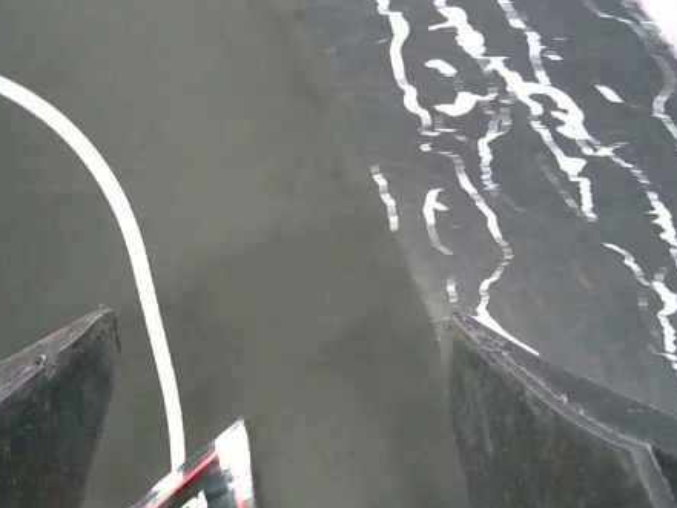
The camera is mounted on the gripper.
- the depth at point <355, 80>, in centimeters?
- 25.9 centimeters.
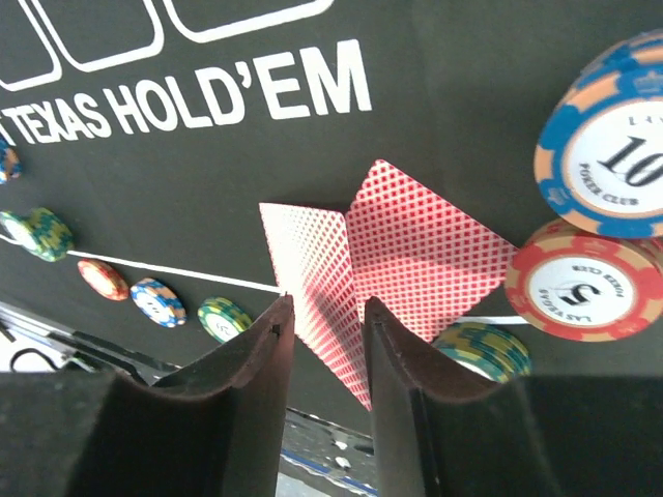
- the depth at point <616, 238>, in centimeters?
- 10.3 centimeters.
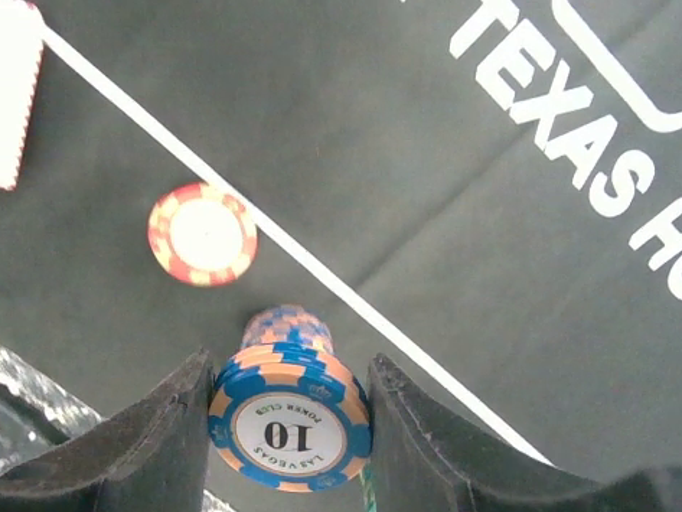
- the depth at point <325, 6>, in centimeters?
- 20.0 centimeters.
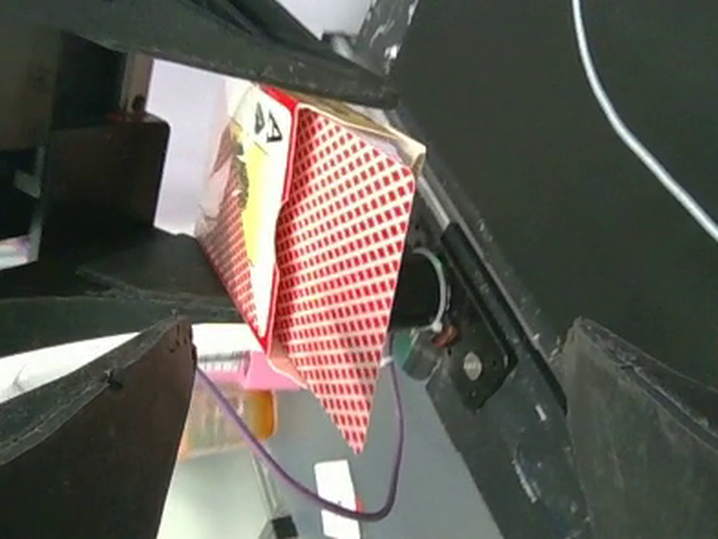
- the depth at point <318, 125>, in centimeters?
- 16.2 centimeters.
